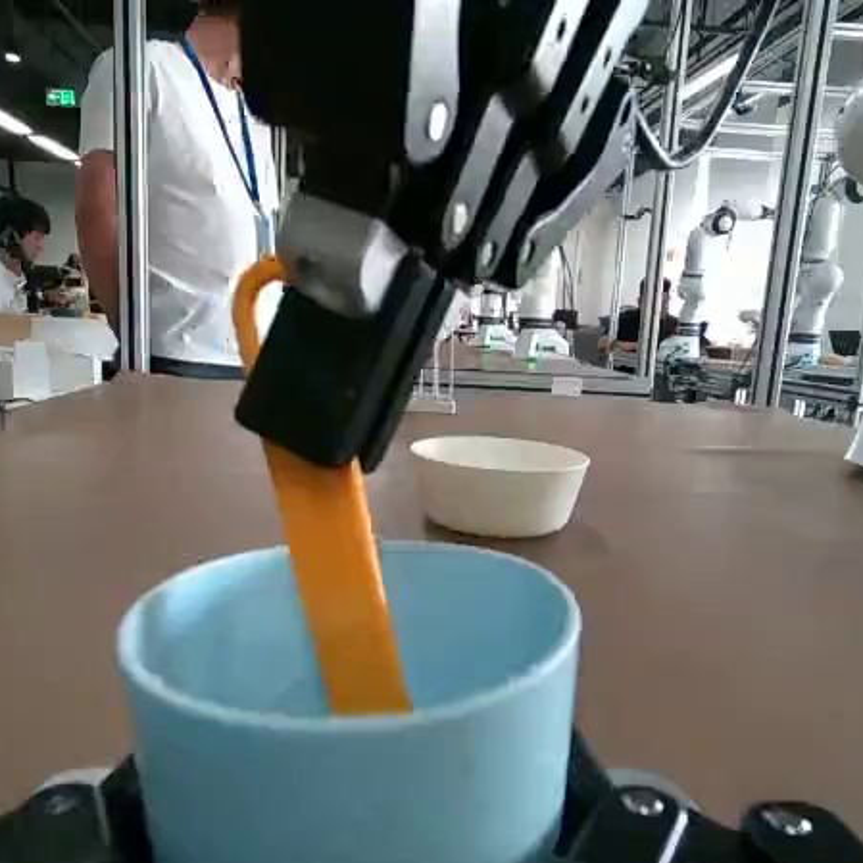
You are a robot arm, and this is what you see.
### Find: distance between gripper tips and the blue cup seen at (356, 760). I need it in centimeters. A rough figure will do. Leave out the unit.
7

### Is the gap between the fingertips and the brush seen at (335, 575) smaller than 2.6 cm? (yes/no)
no

